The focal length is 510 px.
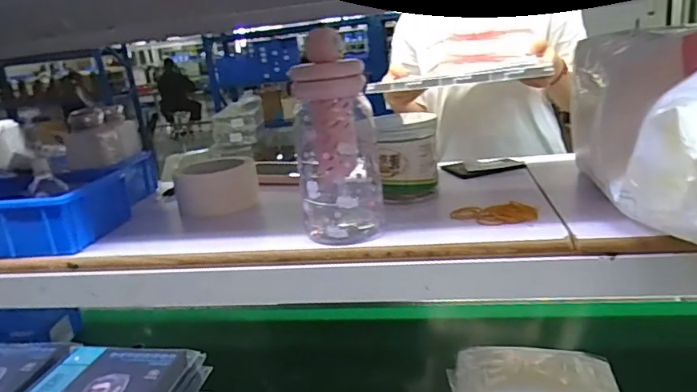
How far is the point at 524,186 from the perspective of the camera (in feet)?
2.107

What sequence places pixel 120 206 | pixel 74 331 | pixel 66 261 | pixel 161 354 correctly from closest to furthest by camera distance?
1. pixel 161 354
2. pixel 66 261
3. pixel 120 206
4. pixel 74 331

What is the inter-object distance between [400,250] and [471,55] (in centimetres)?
74.2

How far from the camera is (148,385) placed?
0.351 metres

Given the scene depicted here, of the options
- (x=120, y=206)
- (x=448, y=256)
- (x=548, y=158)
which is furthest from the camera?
(x=548, y=158)

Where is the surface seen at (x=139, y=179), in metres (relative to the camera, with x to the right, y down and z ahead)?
(-0.290, -0.023, 0.709)

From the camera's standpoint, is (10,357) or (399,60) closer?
(10,357)

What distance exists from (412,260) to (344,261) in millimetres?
63

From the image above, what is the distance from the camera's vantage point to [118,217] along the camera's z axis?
60.0 centimetres

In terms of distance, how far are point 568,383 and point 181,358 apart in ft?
1.322

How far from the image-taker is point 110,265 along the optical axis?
518 millimetres

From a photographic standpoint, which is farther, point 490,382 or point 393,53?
point 393,53

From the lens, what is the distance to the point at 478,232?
476 mm

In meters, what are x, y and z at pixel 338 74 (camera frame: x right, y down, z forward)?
(-0.009, -0.109, 0.454)

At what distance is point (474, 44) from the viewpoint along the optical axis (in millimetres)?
1081

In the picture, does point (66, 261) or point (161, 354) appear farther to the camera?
point (66, 261)

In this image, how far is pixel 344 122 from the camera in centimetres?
46.5

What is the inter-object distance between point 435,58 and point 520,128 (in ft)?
0.790

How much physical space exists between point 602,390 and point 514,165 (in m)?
0.280

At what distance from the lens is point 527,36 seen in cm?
105.6

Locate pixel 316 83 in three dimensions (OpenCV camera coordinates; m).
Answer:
(-0.029, -0.100, 0.453)

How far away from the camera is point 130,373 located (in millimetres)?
364

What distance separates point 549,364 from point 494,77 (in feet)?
1.363
